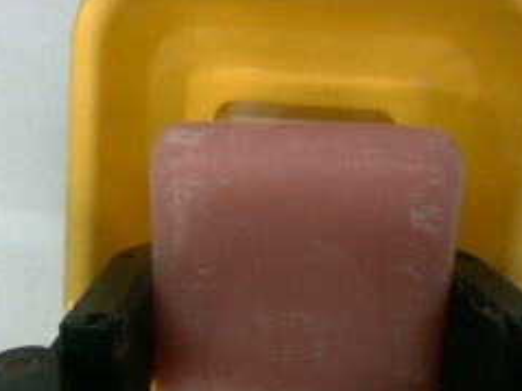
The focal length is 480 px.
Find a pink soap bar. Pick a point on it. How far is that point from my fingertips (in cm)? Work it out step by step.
Where the fingertips would meet: pixel (279, 285), depth ≈ 11.2 cm
Pink soap bar: pixel (304, 208), depth ≈ 6.8 cm
Ahead = object depth - fingertip depth = 6.8 - 11.2 = -4.4 cm
Right of the fingertips ≈ 0.0 cm
Down from the fingertips ≈ -1.3 cm
Straight-line distance = sqrt(ahead^2 + right^2 + down^2) = sqrt((-4.4)^2 + 0.0^2 + (-1.3)^2) = 4.6 cm
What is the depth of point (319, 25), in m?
0.10
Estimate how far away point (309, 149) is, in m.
0.07
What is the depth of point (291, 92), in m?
0.11
